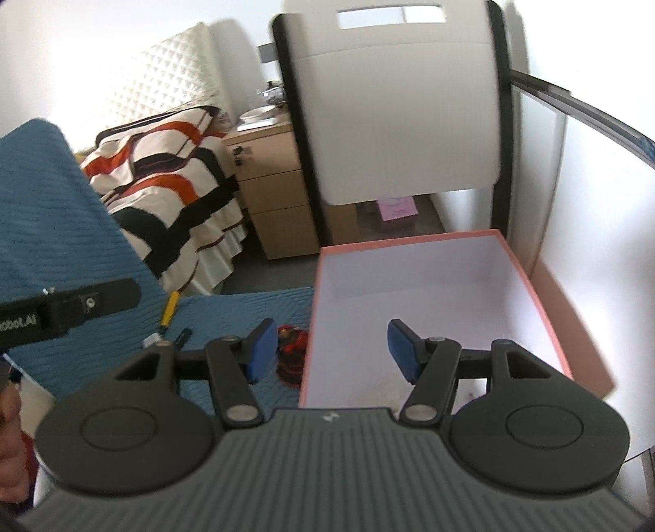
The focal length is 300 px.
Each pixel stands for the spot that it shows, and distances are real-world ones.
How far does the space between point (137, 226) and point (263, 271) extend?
69.0 cm

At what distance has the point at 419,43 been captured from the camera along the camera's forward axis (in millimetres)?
340

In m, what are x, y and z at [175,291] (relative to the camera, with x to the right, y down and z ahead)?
(-0.376, 0.092, 0.639)

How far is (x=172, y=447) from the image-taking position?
0.041 metres

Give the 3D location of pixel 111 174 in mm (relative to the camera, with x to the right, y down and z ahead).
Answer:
(-873, -306, 921)

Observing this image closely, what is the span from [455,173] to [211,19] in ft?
4.262

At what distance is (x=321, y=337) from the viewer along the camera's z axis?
412mm

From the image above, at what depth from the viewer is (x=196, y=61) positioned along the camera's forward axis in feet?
3.318

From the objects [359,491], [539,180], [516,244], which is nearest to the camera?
[359,491]

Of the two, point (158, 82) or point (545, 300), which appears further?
point (158, 82)

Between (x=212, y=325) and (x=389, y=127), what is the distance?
49.3 centimetres

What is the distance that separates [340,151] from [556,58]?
35.6cm

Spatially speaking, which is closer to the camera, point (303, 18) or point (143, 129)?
point (303, 18)

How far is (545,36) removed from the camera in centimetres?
26.3

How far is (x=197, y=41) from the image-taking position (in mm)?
969

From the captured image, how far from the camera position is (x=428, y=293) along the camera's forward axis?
538mm

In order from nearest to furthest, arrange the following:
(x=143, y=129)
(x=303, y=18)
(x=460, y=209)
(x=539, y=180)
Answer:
(x=303, y=18) < (x=539, y=180) < (x=460, y=209) < (x=143, y=129)

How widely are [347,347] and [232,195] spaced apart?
83.6 cm

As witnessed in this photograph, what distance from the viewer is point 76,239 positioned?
403mm

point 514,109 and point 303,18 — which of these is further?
point 514,109

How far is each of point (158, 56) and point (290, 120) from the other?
114.3 centimetres

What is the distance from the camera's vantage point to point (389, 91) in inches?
15.11

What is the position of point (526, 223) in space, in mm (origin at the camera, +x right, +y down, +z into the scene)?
(317, -48, 433)
